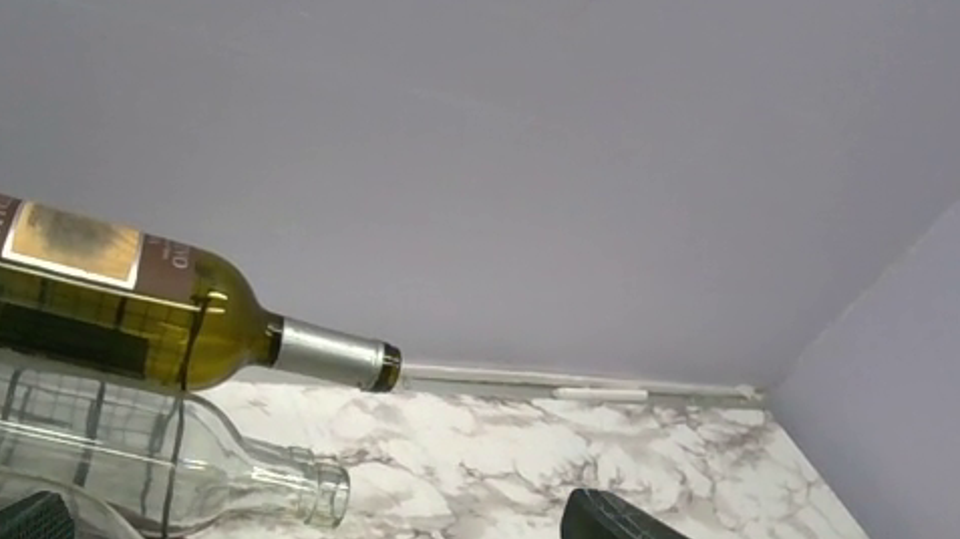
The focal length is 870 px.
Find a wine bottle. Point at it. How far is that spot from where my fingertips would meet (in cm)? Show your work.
Where the fingertips would meet: pixel (313, 511), depth ≈ 14.9 cm
Wine bottle: pixel (67, 288), depth ≈ 40.3 cm
Forward = object depth − fingertip depth = 40.3 − 14.9 = 25.4 cm
Right of the fingertips ≈ -12.7 cm
Down from the fingertips ≈ -7.1 cm
Total distance = √(forward² + right² + down²) = √(25.4² + (-12.7)² + (-7.1)²) = 29.3 cm
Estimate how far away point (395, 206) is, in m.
0.624
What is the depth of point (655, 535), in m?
0.118
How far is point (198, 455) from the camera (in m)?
0.420
